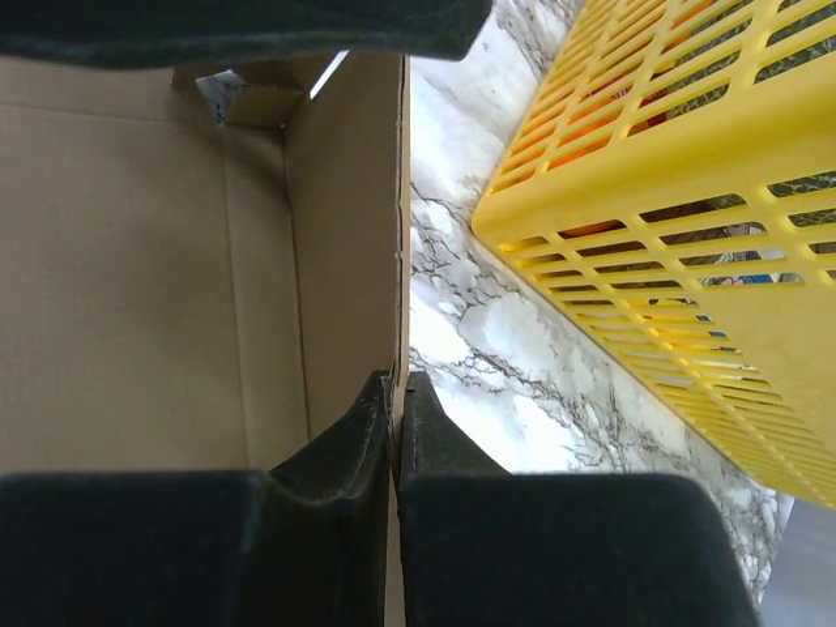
**Lateral offset, tool tip to the yellow basket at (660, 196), in centimeters? Leave out the unit. Positive means right.**
9.2

**from the fingertips, is the box at (204, 290) under 6 cm away**
Nope

**Is the yellow basket still farther away than 10 cm along the line the tool tip is pointing?**
Nope

